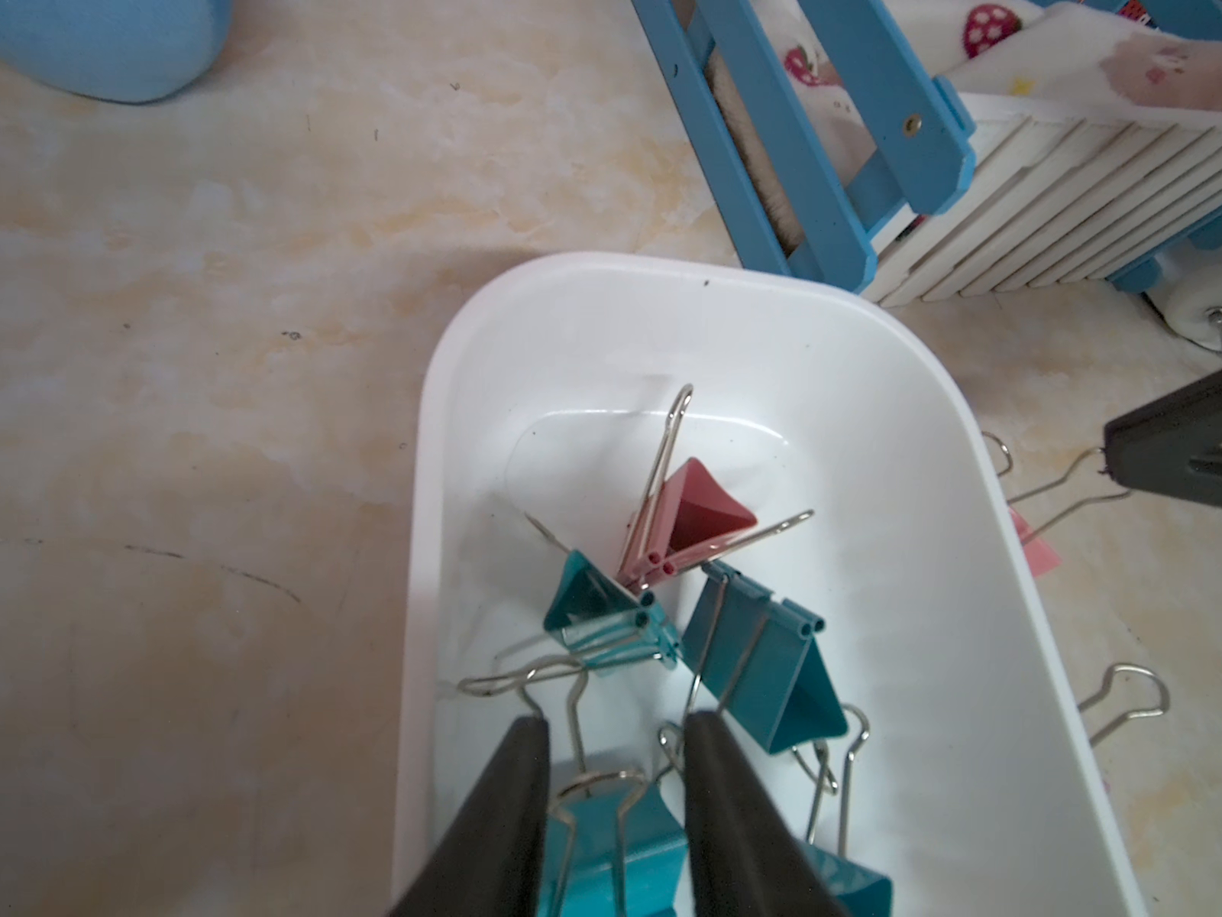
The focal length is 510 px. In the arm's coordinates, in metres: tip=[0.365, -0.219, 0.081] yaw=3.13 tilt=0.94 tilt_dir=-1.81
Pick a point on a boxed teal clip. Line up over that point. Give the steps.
Boxed teal clip: pixel (617, 848)
Going straight down, the gripper lands at: (540, 730)
Error right in the image ≈ 0.014 m
Error up in the image ≈ -0.024 m
Image right, in the arm's axes = (cos(yaw), sin(yaw)) = (cos(3.13), sin(3.13)) = (-1.000, 0.012)
Image up, in the arm's axes = (-sin(yaw), cos(yaw)) = (-0.012, -1.000)
Move = error right × image right + error up × image up = 0.014 × (-1.000, 0.012) + (-0.024) × (-0.012, -1.000) = (-0.014, 0.024) m
Target = tip + move = (0.365, -0.219) + (-0.014, 0.024) = (0.351, -0.195) m
Distance to move = √((-0.014)² + 0.024²) = 0.028 m
Lined up already (within 0.02 m)? 0.028 ≥ 0.02, so no
